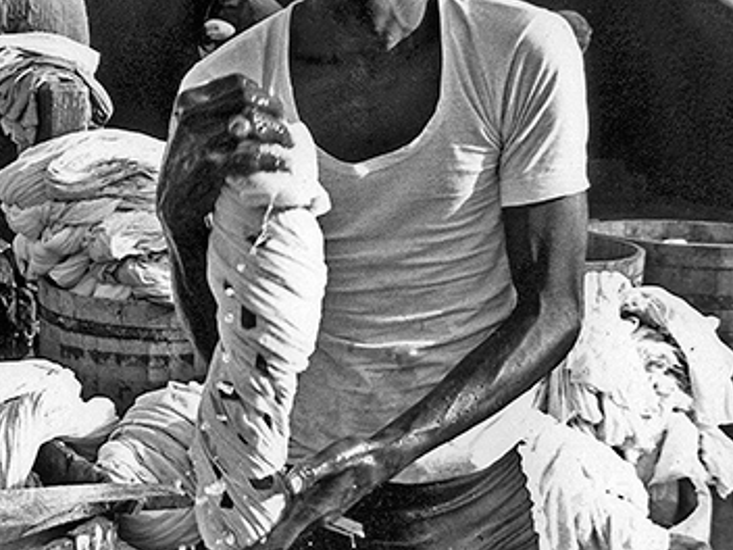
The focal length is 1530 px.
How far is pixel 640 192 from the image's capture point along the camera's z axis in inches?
272

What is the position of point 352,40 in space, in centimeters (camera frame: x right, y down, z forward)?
(-2, -31, 203)

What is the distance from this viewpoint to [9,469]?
274cm

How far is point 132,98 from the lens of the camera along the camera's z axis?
606cm

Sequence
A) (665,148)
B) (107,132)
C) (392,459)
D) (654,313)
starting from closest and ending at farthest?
(392,459)
(654,313)
(107,132)
(665,148)

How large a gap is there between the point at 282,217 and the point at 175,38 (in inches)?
171

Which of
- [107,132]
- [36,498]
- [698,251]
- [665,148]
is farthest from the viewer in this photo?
[665,148]

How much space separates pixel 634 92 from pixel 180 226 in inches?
209

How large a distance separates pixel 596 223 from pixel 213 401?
3881 mm

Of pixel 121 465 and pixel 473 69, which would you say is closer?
pixel 473 69

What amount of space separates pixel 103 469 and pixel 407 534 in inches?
29.6

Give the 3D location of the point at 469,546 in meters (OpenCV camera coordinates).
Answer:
(0.13, 0.36, 2.02)

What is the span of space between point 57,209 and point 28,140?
635 mm

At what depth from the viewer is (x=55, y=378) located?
9.79 ft

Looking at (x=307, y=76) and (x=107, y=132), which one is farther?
(x=107, y=132)

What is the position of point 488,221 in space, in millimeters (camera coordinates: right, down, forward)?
(157, -69, 2003)

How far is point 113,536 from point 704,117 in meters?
4.92

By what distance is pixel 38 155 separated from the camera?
4.49m

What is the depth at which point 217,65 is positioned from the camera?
6.82 ft

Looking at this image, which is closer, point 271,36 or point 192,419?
point 271,36

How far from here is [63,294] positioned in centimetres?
420

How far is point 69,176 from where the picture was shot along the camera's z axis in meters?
4.35

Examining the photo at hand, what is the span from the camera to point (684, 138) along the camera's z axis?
22.4ft
